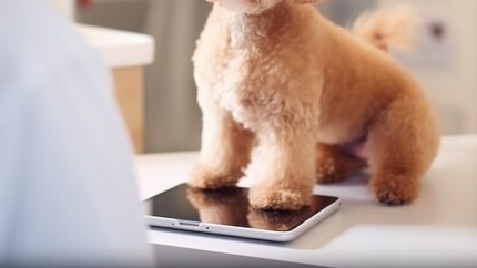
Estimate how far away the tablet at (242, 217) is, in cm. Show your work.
Endpoints: (144, 201), (325, 218)
Actual size ~ 18.5 cm
Apparent size = sqrt((325 - 144)**2 + (218 - 201)**2) = 182 px
Focal length ~ 1570 px
Depth = focal length * actual size / apparent size = 1570 * 18.5 / 182 = 159.6 cm
